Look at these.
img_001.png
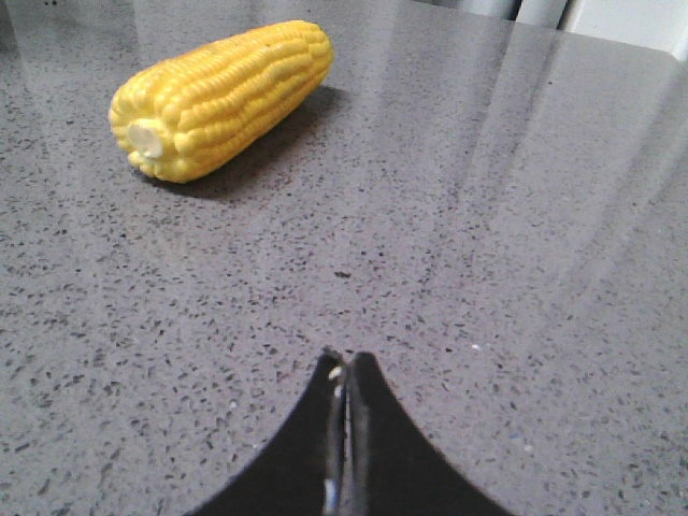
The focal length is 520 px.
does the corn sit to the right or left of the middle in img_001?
left
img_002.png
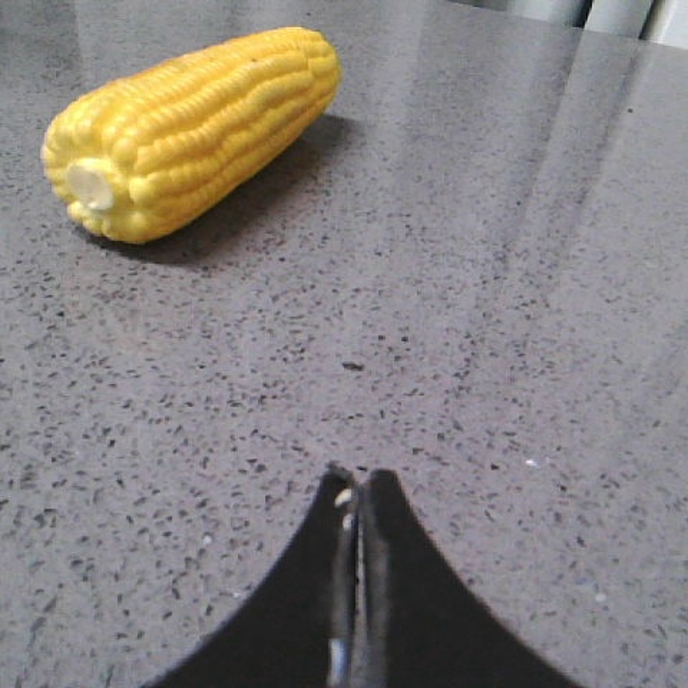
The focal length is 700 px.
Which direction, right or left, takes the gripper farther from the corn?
right
